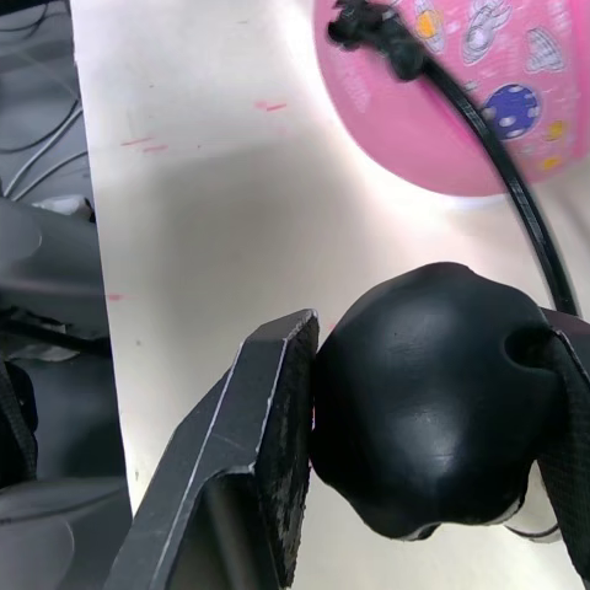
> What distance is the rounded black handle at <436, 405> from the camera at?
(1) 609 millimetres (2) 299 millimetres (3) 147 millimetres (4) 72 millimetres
4
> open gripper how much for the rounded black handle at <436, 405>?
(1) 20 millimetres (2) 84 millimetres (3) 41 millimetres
3
